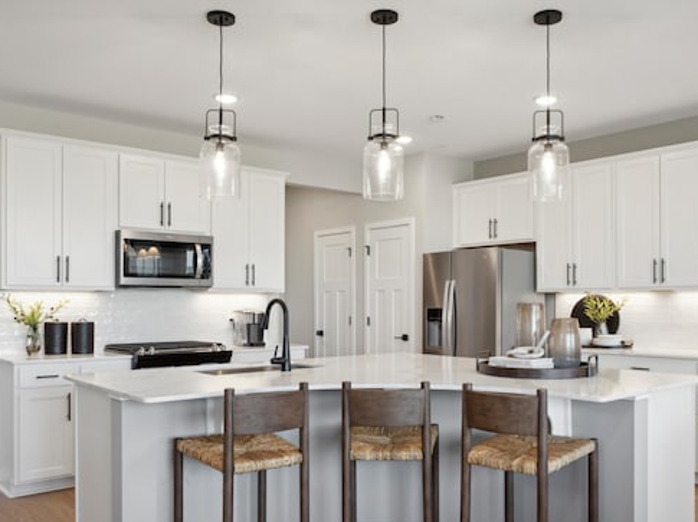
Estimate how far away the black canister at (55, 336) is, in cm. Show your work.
Opposite edges: (55, 320), (55, 355)
True span: about 24.4 cm
Apparent span = 355 - 320 = 35 px
Focal length: about 690 px
Depth = focal length * true span / apparent span = 690 * 24.4 / 35 = 481.0 cm
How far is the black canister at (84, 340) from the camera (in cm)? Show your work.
Opposite edges: (82, 320), (82, 355)
True span: about 24.7 cm
Apparent span = 355 - 320 = 35 px
Depth = focal length * true span / apparent span = 690 * 24.7 / 35 = 486.9 cm
